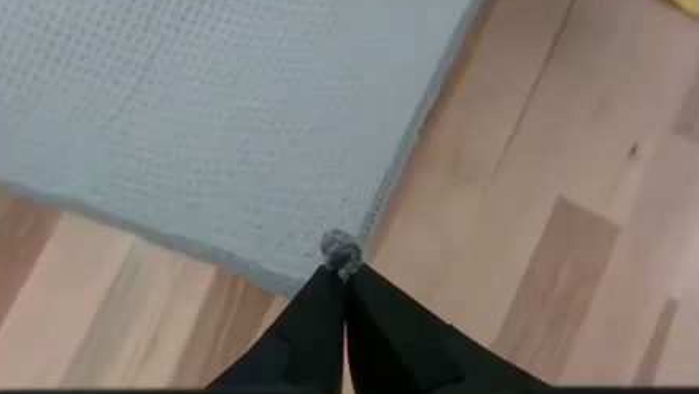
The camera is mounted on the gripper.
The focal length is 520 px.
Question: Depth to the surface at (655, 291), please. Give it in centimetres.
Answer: Around 34.4 cm.

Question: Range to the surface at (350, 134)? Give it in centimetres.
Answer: Around 31.7 cm.

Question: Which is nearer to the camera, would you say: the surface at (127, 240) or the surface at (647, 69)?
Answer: The surface at (127, 240).

